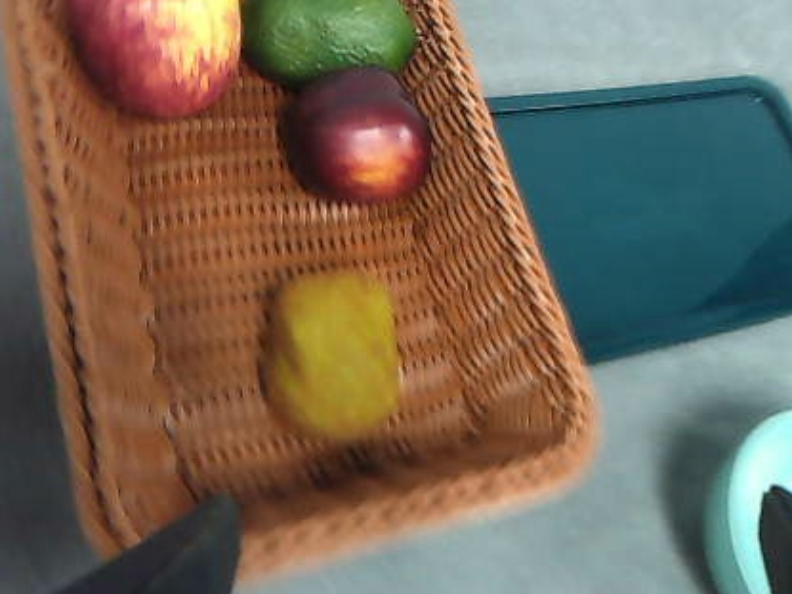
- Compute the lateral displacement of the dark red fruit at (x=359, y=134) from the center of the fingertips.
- Maybe 6.3 centimeters to the left.
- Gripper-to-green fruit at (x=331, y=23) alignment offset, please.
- Slide 8.0 centimeters to the left and 5.3 centimeters up.
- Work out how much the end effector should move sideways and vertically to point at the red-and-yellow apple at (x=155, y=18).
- About 14.1 centimeters to the left and 5.7 centimeters up.
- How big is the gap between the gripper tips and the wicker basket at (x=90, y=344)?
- Distance is 23.1 centimeters.
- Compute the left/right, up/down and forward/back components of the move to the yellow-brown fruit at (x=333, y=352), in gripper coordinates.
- In the end effector's own frame, reaching the yellow-brown fruit at (x=333, y=352) takes a move of 6.7 centimeters to the left, 6.3 centimeters down and 20.3 centimeters forward.
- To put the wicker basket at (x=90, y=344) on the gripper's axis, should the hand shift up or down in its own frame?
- In the gripper frame, pointing straight at the wicker basket at (x=90, y=344) requires the gripper to move down.
